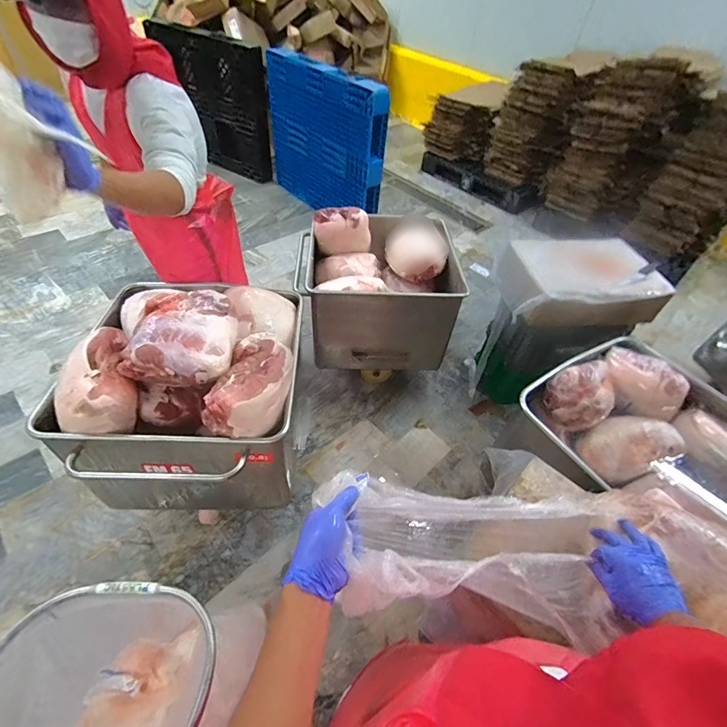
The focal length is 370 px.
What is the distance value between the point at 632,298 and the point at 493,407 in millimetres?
794

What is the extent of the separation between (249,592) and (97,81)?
5.345 feet

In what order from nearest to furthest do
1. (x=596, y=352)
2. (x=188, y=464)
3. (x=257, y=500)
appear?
(x=188, y=464) < (x=257, y=500) < (x=596, y=352)

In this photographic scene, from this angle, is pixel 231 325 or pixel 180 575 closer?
pixel 231 325

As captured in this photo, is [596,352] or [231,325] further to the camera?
[596,352]

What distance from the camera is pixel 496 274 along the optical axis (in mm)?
1806

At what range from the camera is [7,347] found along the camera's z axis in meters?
2.03

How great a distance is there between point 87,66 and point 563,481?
1.52 metres

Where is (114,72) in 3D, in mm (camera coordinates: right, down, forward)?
(-601, -704, 901)

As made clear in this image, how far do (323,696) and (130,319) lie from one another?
4.544ft

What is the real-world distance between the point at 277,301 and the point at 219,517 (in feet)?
2.92

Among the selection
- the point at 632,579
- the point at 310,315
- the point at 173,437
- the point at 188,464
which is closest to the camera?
the point at 632,579

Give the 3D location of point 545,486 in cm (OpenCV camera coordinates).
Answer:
(44.4, 30.0, 90.6)

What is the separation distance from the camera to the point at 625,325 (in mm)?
1611

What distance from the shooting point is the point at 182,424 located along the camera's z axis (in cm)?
108.5

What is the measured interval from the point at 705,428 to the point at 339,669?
1.46m

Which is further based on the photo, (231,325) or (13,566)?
(13,566)

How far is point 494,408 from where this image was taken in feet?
6.44

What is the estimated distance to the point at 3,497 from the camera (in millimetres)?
1523

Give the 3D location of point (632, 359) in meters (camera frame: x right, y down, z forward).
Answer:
(0.965, -0.016, 1.336)

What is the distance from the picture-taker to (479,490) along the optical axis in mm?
1700

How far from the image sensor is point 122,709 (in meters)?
0.82

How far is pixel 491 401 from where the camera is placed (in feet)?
6.52
